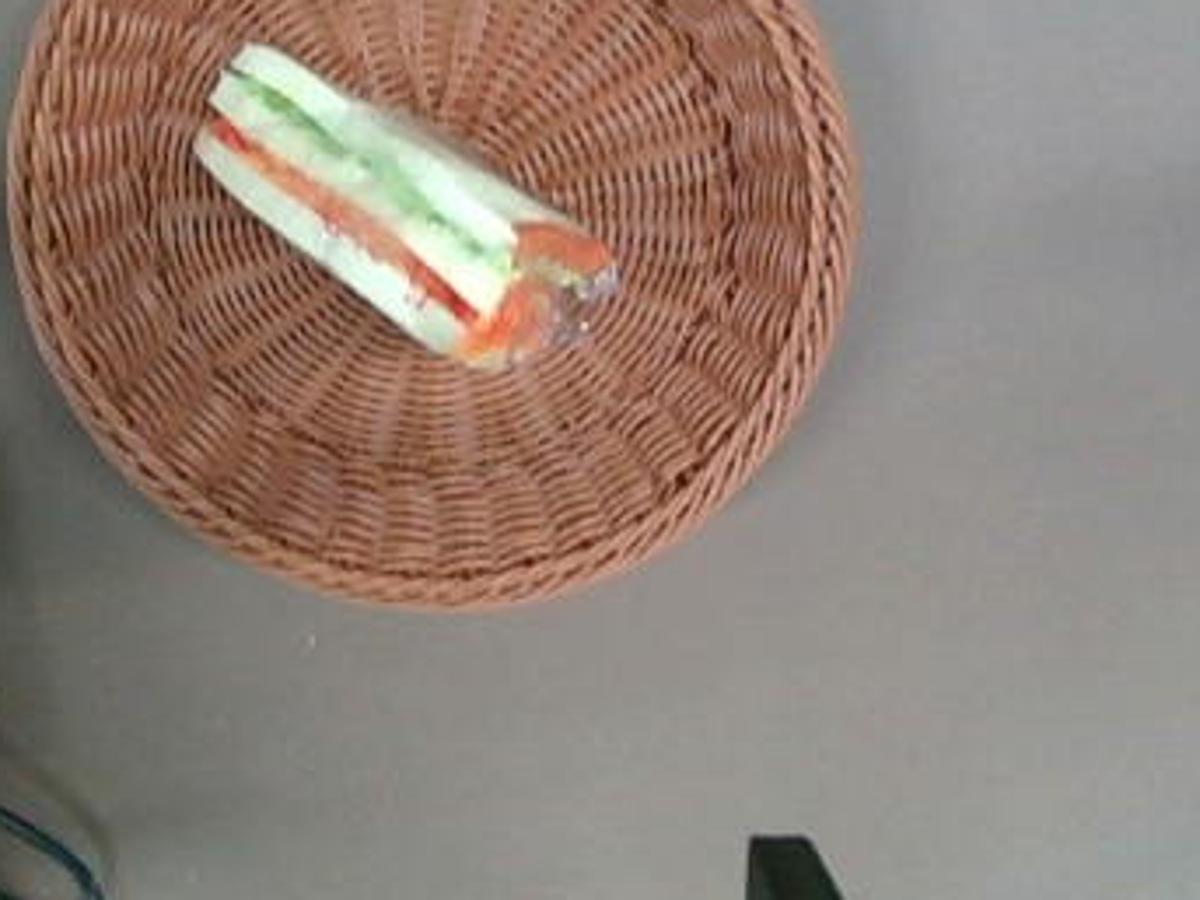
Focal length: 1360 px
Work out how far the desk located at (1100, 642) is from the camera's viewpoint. 58.6 centimetres
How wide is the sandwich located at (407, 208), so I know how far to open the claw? 5.4 centimetres
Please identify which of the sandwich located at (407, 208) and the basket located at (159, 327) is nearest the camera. the sandwich
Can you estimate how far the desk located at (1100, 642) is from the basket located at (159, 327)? 41.6 centimetres
